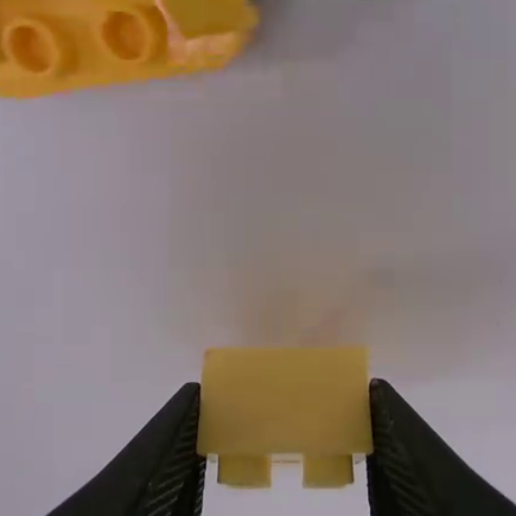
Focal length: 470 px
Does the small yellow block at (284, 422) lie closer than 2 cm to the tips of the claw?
yep
